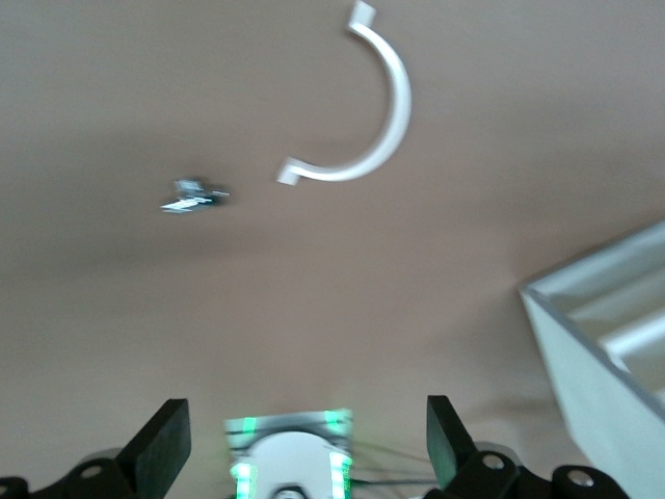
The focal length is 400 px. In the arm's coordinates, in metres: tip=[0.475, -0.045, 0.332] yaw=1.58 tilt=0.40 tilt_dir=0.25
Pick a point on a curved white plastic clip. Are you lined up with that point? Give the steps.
Curved white plastic clip: pixel (294, 168)
Where the gripper would land: (296, 176)
Offset right in the image ≈ -0.002 m
Offset up in the image ≈ 0.012 m
Image right, in the arm's axes = (cos(yaw), sin(yaw)) = (cos(1.58), sin(1.58)) = (-0.009, 1.000)
Image up, in the arm's axes = (-sin(yaw), cos(yaw)) = (-1.000, -0.009)
Move = offset right · image right + offset up · image up = -0.002 · (-0.009, 1.000) + 0.012 · (-1.000, -0.009) = (-0.012, -0.002) m
Target = tip + move = (0.475, -0.045) + (-0.012, -0.002) = (0.463, -0.047) m
Distance to move = √((-0.012)² + (-0.002)²) = 0.012 m
Lined up (within 0.02 m)? 0.012 < 0.02, so yes
